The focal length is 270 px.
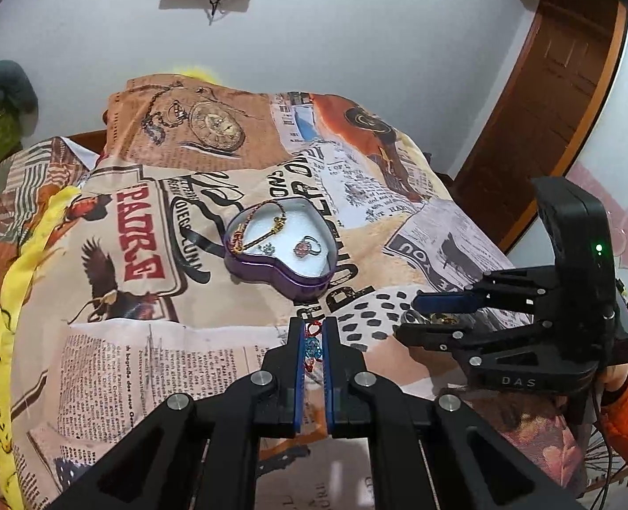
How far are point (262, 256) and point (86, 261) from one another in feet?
0.547

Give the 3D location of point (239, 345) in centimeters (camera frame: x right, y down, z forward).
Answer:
(-5.4, 6.6, 18.4)

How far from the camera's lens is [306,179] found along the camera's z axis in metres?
0.353

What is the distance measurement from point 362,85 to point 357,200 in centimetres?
135.5

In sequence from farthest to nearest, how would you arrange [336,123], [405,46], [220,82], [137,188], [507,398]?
1. [405,46]
2. [220,82]
3. [336,123]
4. [137,188]
5. [507,398]

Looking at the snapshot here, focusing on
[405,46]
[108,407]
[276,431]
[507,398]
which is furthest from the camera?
[405,46]

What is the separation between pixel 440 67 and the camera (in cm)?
131.5

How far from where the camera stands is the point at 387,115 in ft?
5.039

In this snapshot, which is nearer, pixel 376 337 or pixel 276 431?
pixel 276 431

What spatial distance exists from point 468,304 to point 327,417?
162 mm

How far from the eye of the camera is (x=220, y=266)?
0.238m

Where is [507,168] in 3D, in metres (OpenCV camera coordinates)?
(1.427, -0.641, 1.560)

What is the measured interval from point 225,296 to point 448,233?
29.3 cm

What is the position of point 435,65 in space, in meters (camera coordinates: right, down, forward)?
(0.778, -1.219, 1.298)

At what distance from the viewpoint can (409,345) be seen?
17.9cm

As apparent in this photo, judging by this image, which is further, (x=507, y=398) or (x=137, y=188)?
(x=137, y=188)

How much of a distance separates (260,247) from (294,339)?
0.139 metres

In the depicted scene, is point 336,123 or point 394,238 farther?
point 336,123

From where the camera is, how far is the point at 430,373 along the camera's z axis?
0.531 ft

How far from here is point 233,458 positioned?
0.047 metres

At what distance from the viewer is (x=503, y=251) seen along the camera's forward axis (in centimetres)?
114.8

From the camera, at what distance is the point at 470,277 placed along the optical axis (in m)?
0.290
